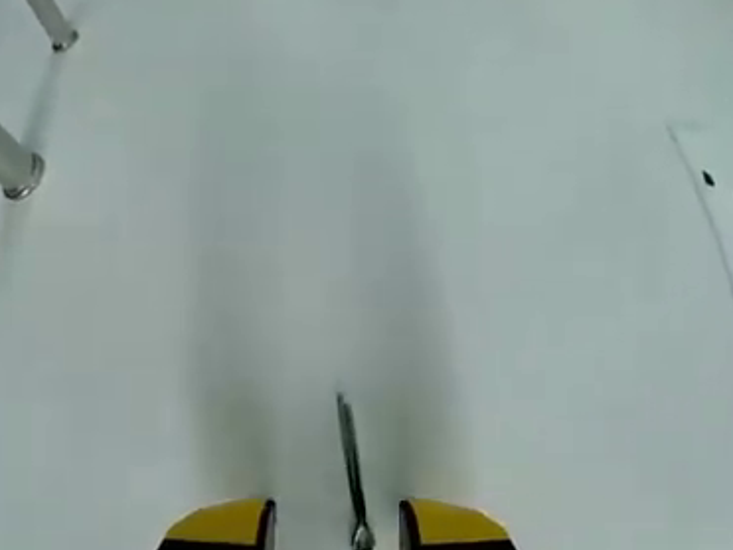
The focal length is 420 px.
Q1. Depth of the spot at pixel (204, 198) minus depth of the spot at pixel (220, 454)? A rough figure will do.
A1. 0.03 m

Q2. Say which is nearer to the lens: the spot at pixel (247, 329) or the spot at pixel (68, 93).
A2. The spot at pixel (247, 329)

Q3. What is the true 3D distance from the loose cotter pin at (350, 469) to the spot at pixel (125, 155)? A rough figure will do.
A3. 0.15 m

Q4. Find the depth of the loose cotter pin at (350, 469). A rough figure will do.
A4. 0.12 m

